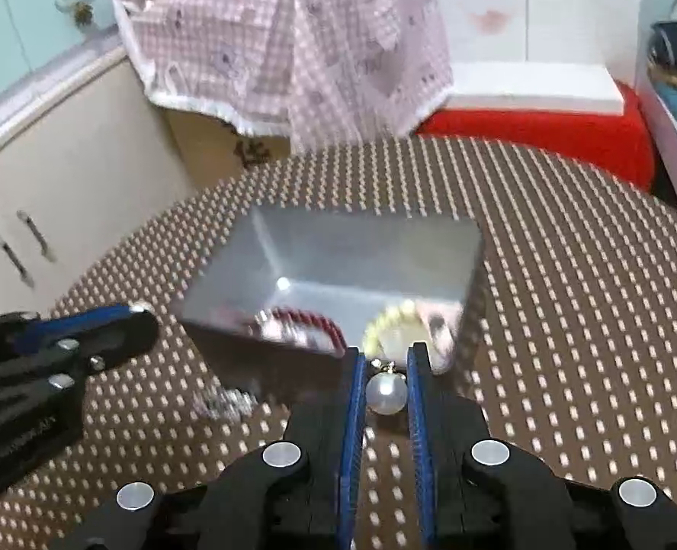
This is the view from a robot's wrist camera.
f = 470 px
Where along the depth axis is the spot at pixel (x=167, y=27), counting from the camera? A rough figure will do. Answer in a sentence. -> The range from the camera to the spot at pixel (x=167, y=27) is 88 centimeters.
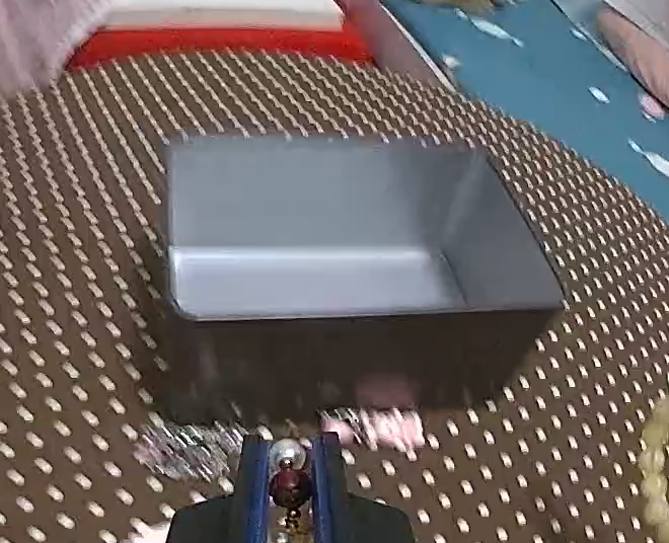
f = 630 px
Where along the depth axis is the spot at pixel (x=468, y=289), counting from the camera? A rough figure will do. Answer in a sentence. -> The range from the camera to the spot at pixel (x=468, y=289) is 30 centimeters.
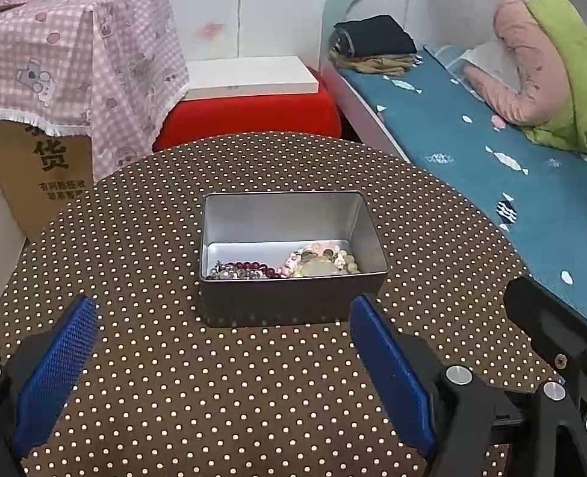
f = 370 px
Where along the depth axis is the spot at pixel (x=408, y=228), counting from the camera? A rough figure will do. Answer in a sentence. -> The range from the camera to the spot at pixel (x=408, y=228) is 42 centimeters.
